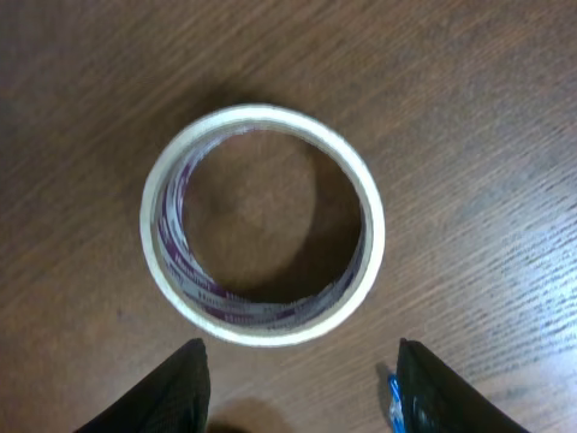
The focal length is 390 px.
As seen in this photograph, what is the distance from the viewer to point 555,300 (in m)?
0.161

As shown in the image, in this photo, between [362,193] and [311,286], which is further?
[311,286]

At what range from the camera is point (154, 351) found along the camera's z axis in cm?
18.8

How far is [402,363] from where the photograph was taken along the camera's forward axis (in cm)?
9.1

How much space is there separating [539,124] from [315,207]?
9.3 cm

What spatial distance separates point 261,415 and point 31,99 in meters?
0.175

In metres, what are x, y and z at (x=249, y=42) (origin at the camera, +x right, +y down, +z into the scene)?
(-0.015, -0.068, 0.152)

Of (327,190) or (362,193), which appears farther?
(327,190)

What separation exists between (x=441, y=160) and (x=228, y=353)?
128mm

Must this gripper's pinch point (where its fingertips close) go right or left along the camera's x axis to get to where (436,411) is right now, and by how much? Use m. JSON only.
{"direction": "right", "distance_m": 0.022}

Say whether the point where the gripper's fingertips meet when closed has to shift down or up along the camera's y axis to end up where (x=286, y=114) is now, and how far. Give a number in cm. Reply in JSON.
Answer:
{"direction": "up", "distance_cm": 6.9}

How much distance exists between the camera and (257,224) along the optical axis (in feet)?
0.549

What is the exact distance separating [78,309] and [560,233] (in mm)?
216

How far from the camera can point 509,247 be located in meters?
0.158

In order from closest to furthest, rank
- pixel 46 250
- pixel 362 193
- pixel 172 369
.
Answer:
pixel 172 369 < pixel 362 193 < pixel 46 250

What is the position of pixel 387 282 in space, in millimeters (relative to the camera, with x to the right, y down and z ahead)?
(43, 28, 167)

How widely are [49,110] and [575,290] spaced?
9.25 inches

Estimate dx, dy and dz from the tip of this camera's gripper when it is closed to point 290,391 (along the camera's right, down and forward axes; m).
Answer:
(-0.003, 0.048, 0.090)

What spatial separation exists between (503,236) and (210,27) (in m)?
0.145

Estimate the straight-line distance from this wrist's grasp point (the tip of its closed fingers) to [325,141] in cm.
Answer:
7.2

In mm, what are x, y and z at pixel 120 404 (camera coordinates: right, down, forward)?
(-27, 31, 64)

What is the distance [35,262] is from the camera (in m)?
0.185

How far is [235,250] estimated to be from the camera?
17.1 centimetres

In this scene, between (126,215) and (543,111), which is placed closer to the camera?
(543,111)

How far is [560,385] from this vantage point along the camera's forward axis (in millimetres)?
169

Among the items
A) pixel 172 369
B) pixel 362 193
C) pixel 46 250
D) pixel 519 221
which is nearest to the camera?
pixel 172 369

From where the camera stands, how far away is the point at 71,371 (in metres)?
0.196
